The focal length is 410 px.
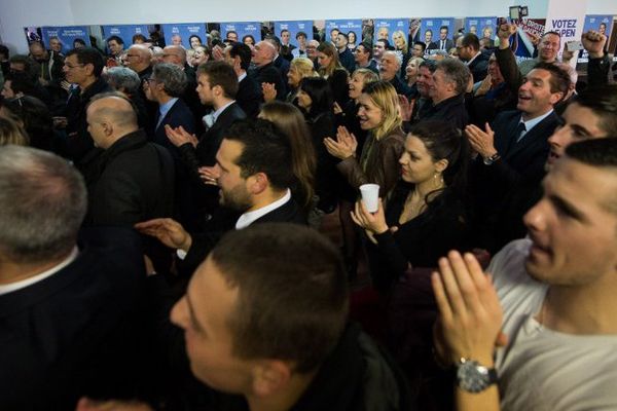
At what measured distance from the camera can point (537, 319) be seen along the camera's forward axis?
109 cm

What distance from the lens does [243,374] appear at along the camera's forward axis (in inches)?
33.6

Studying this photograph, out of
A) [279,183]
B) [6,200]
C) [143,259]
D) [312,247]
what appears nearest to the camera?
[312,247]

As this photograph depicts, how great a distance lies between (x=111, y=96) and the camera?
2.45m

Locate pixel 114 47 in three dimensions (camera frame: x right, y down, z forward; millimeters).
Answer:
(-4056, -3303, 8547)

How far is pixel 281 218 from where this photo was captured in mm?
1915

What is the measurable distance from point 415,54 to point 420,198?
717 cm

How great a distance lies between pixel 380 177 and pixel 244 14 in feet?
30.2

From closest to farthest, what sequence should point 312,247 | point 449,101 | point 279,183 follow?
point 312,247 → point 279,183 → point 449,101

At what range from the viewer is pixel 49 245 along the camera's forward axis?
3.79 feet

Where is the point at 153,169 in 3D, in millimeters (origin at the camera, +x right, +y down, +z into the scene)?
(-892, -210, 2354)

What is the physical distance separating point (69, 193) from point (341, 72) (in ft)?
15.5

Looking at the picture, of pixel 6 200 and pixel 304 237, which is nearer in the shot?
pixel 304 237

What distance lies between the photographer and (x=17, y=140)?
236 centimetres

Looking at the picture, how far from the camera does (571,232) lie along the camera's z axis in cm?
99

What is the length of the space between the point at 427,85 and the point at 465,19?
8045 mm

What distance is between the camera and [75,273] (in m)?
1.20

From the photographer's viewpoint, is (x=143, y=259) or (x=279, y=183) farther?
(x=279, y=183)

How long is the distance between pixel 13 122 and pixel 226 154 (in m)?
1.43

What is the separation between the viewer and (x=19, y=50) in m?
8.67

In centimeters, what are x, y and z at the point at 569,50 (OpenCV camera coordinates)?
(310, -184, 486)

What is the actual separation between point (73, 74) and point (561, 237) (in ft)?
14.4

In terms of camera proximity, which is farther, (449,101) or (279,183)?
(449,101)
